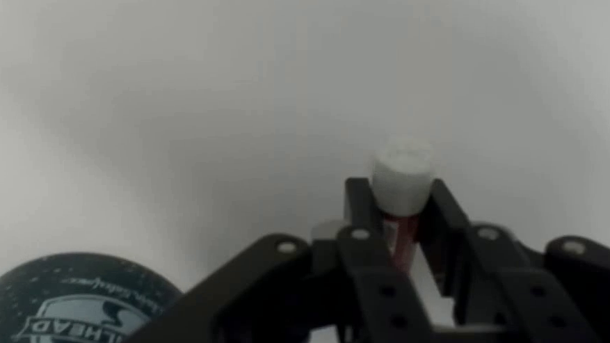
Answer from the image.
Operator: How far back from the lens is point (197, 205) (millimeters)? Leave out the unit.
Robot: 193
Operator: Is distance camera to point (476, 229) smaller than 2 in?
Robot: Nope
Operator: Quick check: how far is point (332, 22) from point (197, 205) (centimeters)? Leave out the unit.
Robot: 8.4
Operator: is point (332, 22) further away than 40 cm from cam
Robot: Nope
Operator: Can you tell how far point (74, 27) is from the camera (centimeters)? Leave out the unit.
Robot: 16.3
